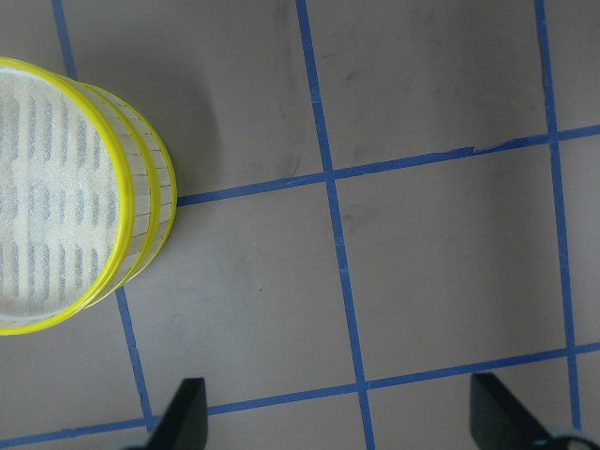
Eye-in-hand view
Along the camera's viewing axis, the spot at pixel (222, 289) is four hundred seventy-one millimetres out.
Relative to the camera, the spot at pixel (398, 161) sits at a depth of four hundred fifty-two millimetres.
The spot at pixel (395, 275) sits four hundred sixty-nine millimetres from the camera.
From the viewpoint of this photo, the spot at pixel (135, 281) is four hundred sixty-nine millimetres away.
